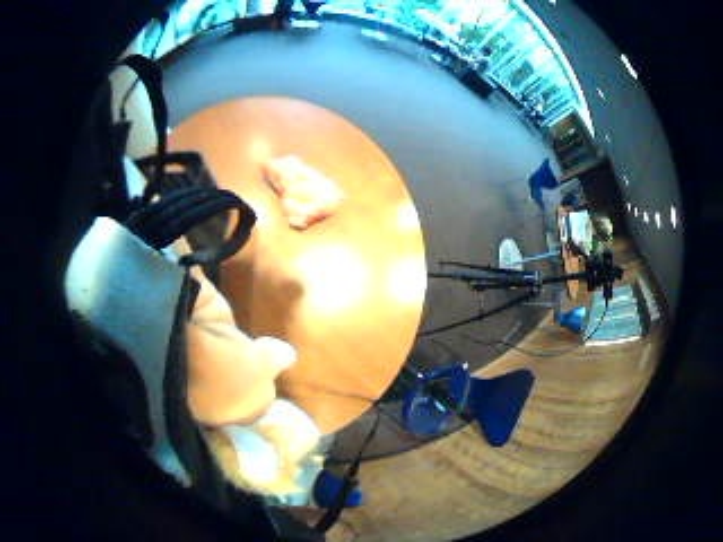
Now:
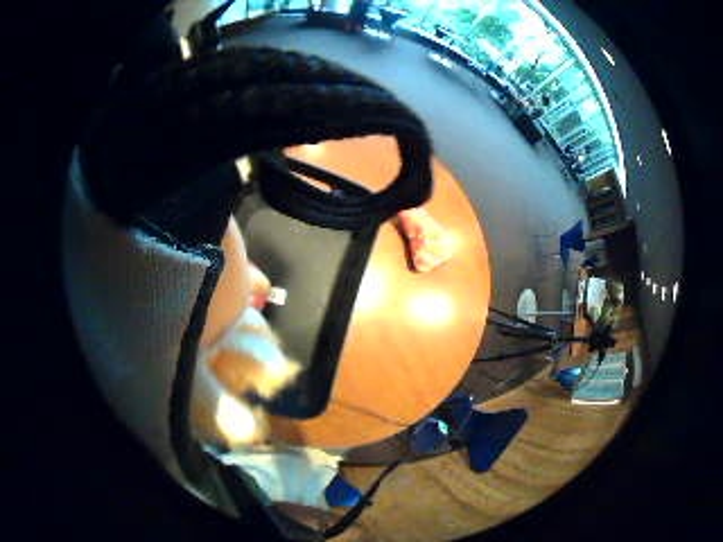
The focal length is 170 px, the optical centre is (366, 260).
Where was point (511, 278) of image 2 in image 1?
[485, 230]
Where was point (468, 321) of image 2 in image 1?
[397, 275]
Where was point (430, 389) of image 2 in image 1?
[364, 368]
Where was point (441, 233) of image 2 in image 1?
[317, 171]
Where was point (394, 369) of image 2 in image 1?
[301, 345]
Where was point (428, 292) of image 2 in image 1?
[323, 245]
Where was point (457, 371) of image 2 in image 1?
[400, 342]
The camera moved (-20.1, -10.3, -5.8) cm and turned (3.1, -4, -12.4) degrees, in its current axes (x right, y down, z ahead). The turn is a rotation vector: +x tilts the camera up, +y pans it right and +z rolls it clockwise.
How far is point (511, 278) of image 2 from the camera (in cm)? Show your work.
Same point in image 1: (485, 230)
Lens distortion: too large to triangulate
Depth ≈ 151.1 cm
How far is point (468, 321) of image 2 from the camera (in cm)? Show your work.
Same point in image 1: (397, 275)
Lens distortion: too large to triangulate
Depth ≈ 41.3 cm
